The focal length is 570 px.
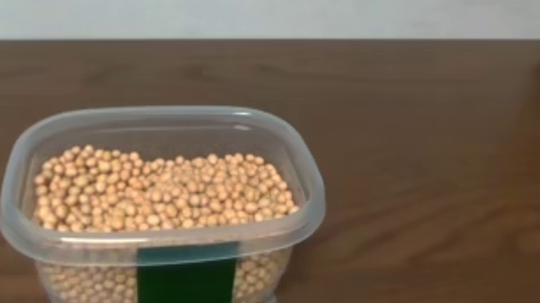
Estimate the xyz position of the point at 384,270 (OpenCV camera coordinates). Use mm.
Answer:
(68, 70, 347)

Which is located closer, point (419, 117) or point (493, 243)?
point (493, 243)

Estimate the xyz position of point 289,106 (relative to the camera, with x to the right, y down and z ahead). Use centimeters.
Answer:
(1.7, -4.0, 50.7)

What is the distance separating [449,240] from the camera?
375mm

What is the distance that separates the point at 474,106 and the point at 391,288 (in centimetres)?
26.8

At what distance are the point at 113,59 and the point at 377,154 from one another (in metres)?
0.28

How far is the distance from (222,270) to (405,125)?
277 mm

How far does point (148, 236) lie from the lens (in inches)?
9.81

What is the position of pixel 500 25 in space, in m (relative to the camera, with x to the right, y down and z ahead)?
(0.288, -0.158, 0.714)

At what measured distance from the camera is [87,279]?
0.26m

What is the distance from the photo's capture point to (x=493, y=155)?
1.531 feet

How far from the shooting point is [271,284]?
0.990 feet

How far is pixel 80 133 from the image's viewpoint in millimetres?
323

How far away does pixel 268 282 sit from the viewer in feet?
0.97

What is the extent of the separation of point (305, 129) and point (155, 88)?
0.14m

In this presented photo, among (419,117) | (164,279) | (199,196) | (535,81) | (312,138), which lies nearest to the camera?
(164,279)

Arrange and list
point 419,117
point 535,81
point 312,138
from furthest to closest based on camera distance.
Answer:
point 535,81 > point 419,117 > point 312,138

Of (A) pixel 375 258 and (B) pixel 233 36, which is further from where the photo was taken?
(B) pixel 233 36

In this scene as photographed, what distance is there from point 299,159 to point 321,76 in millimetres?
268

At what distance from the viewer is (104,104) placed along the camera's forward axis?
0.48 metres

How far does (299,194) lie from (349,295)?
74 mm

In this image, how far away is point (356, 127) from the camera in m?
0.49

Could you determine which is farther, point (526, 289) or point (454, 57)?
point (454, 57)
